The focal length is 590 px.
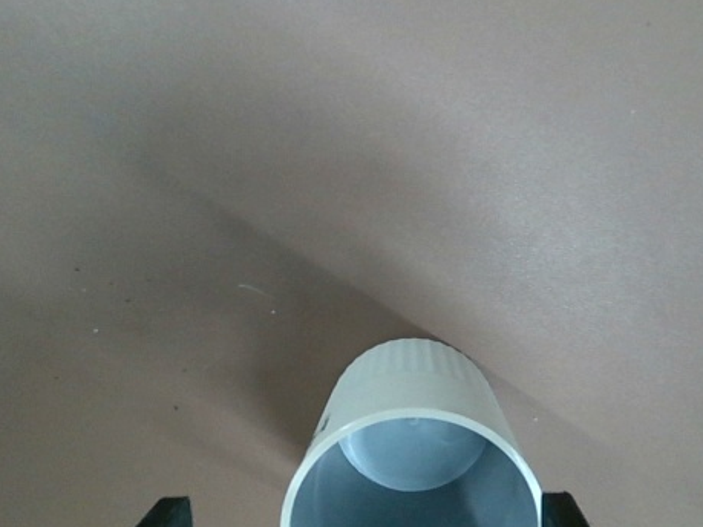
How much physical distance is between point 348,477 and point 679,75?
21.4 cm

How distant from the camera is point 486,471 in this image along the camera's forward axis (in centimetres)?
23.5

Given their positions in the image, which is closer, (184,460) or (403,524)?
(403,524)

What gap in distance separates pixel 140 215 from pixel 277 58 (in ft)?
0.286

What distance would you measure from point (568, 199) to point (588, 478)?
0.413ft

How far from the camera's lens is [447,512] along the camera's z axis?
23.1cm

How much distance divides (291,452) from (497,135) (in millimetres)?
165

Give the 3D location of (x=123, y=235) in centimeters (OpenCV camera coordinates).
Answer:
(-9.6, -1.2, 26.1)

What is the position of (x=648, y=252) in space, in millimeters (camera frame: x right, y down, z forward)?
(126, -5, 240)

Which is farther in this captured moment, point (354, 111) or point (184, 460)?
point (184, 460)

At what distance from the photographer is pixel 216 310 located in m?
0.262

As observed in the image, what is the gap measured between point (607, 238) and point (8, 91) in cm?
25.5

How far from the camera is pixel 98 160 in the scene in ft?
0.846

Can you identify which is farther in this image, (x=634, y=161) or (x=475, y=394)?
(x=634, y=161)

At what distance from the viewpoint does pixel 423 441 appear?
0.252 meters

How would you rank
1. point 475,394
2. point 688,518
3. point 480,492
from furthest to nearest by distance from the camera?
1. point 688,518
2. point 480,492
3. point 475,394

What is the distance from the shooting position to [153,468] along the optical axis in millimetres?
274

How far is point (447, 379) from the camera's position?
205 millimetres

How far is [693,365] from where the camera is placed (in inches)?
9.60

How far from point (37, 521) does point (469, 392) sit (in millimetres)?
217

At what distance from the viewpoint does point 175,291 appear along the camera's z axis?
262mm

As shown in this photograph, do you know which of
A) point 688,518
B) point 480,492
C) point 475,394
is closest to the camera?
point 475,394

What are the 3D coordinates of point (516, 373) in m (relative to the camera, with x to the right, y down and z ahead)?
(0.072, 0.048, 0.252)
